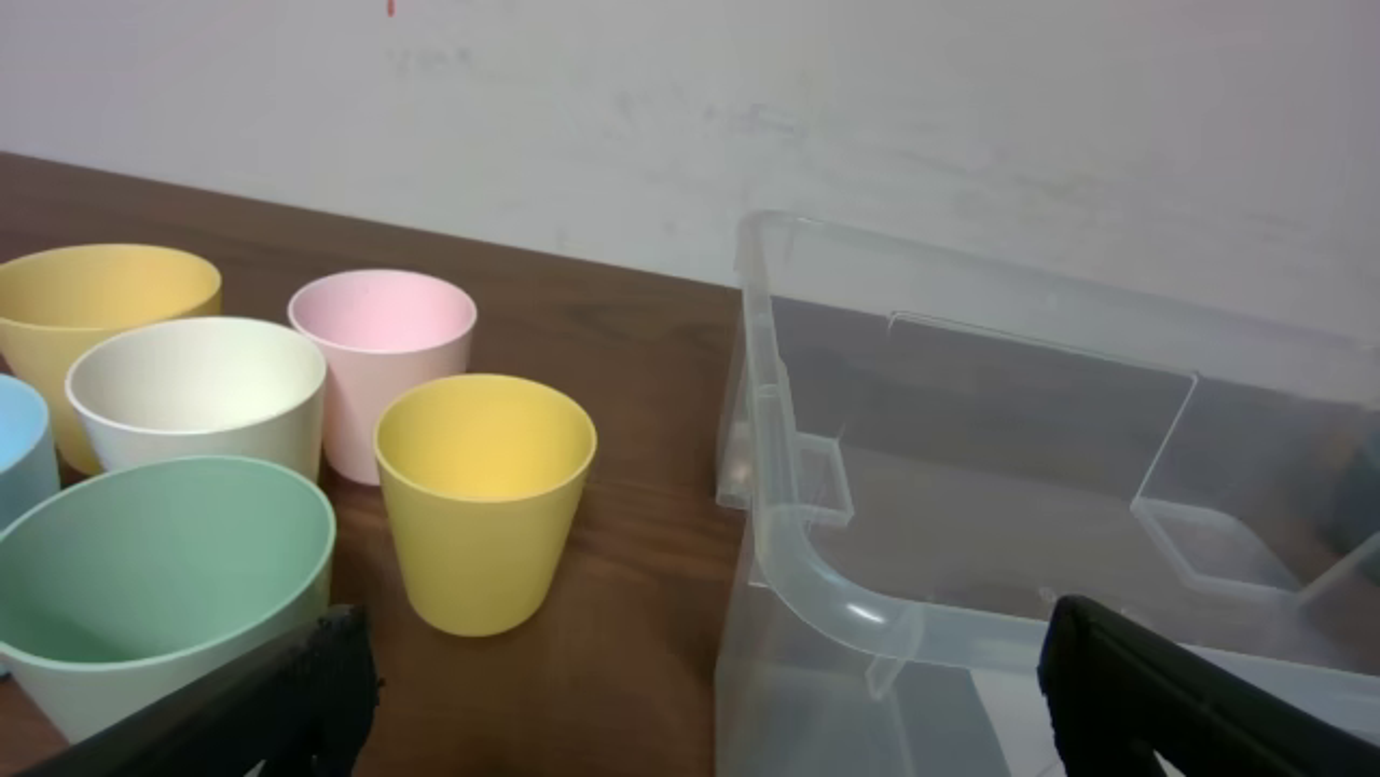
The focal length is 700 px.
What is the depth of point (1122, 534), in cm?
42.2
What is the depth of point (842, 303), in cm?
38.5
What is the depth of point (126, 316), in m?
0.312
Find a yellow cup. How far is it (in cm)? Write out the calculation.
Pixel: (486, 441)
Endpoints: (425, 620), (506, 376)
Apparent size = √((506 - 425)² + (620 - 376)²) = 257 px
True size ≈ 10.0 cm
Distance from the camera = focal length × true size / apparent size = 700 × 10.0 / 257 = 27.2 cm
